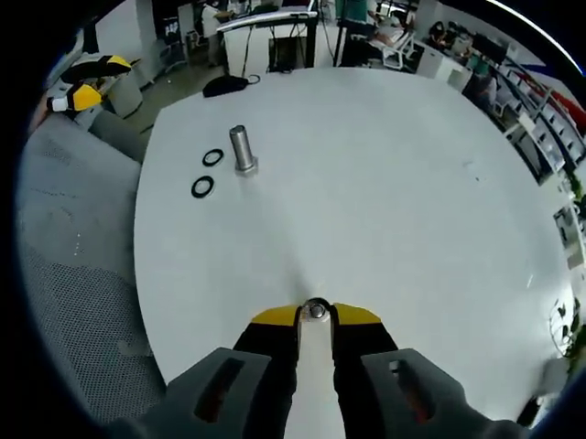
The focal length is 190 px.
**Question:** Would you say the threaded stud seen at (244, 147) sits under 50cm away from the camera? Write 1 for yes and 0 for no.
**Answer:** 1

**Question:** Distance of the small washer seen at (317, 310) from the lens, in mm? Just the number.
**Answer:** 115

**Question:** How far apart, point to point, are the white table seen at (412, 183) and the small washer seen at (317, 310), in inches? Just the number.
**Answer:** 8.8

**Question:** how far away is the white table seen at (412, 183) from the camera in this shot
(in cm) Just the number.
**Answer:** 24.7

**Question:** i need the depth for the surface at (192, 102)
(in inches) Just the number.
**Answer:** 13.2

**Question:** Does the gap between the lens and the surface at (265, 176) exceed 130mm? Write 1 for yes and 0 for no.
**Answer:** 1

